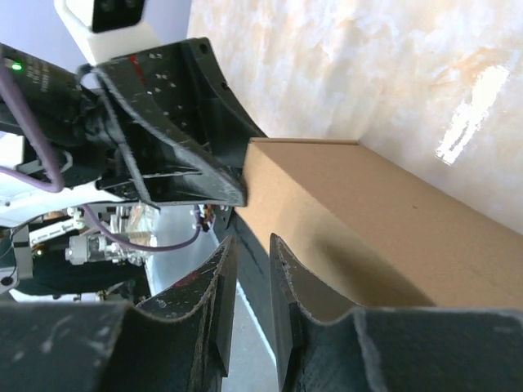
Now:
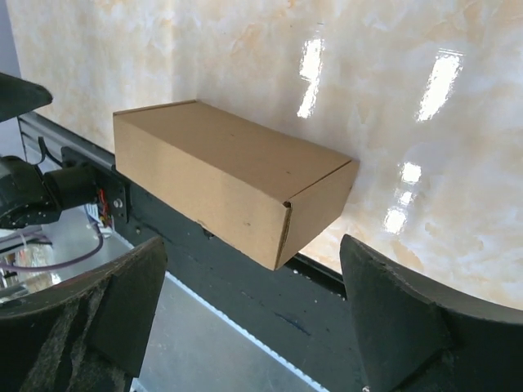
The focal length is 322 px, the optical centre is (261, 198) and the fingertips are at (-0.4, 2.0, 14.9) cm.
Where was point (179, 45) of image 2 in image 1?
[356, 54]
